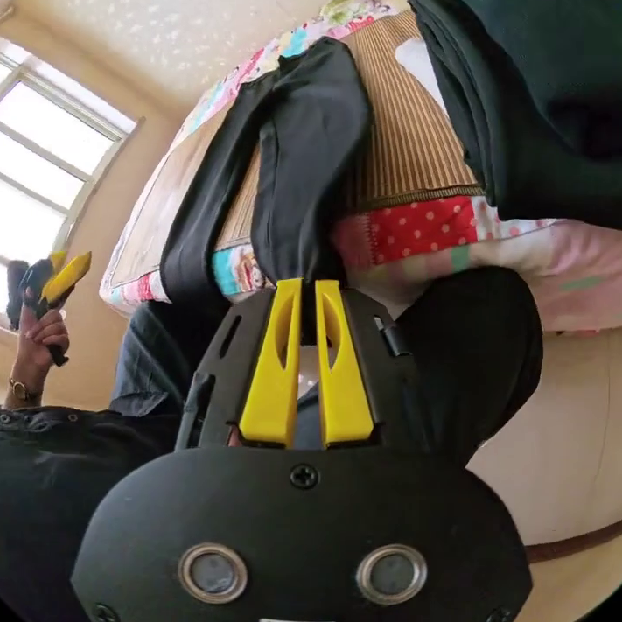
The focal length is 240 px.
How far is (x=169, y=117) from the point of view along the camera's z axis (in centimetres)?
136.4

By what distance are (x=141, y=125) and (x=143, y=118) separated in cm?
6.7

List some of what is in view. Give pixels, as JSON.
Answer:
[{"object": "patchwork quilt", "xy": [408, 227]}, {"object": "pants", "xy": [304, 148]}]

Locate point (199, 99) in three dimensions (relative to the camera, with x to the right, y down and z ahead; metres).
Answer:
(-0.804, -1.498, 1.224)

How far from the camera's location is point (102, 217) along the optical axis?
119.8 centimetres

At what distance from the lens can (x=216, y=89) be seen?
100.9 cm

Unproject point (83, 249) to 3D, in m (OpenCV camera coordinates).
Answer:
(-1.472, -0.358, 1.132)

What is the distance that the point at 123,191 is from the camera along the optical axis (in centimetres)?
127.0

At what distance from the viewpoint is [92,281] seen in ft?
3.967

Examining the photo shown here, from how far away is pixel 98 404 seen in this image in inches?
49.51

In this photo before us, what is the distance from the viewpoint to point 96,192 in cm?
112.6

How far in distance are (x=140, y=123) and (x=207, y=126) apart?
118.6 cm

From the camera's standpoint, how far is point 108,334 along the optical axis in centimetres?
132.8
